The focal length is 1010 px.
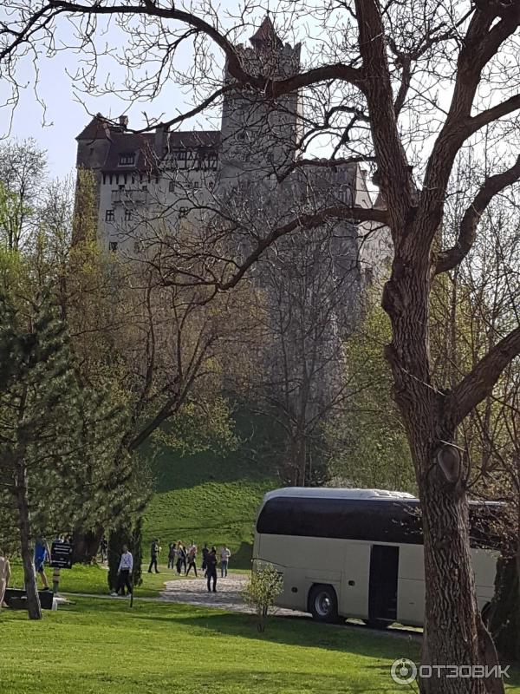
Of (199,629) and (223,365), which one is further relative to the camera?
(223,365)

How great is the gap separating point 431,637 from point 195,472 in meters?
59.5

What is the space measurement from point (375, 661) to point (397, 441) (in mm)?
18018

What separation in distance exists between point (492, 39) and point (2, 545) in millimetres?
16755

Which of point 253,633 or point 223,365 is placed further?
point 223,365

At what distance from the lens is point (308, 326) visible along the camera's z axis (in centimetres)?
4238

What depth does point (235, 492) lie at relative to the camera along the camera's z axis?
63.8m

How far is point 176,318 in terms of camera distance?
95.2 feet

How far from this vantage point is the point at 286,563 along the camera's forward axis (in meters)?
29.0

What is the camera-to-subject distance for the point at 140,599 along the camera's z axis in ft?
95.1

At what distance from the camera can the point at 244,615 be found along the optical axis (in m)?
26.4

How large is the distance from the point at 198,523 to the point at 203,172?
150 ft

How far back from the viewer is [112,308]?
38.6m

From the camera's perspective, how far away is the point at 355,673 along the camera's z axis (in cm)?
1508

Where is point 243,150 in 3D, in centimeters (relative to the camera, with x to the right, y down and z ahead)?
(-17, -198, 1016)

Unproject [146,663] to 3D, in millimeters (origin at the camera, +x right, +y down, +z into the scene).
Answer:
(-1544, 4281, 13625)

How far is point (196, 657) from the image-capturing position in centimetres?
1554

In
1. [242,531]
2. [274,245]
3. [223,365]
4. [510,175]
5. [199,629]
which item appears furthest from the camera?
[242,531]

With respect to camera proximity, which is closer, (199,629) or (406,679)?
(406,679)

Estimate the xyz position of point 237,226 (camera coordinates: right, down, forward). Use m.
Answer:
(-0.20, -1.11, 9.27)

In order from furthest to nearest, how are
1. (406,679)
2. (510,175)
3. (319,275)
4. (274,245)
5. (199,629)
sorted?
(319,275), (199,629), (406,679), (274,245), (510,175)

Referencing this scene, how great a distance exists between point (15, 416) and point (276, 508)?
1192cm

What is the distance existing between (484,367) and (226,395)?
193ft
